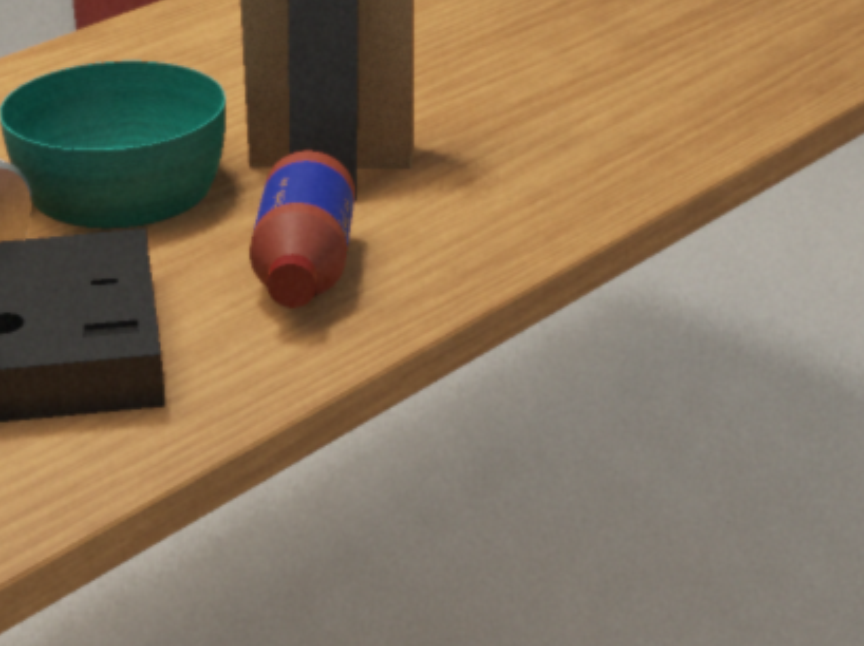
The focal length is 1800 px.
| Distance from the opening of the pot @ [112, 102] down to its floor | 6.1 cm |
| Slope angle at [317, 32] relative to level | 71° |
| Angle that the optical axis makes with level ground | 30° |
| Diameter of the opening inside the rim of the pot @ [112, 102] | 15.3 cm |
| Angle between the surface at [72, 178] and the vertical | 7° |
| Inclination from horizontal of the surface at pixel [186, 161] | 83° |
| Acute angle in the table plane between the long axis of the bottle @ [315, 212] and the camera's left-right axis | 88° |
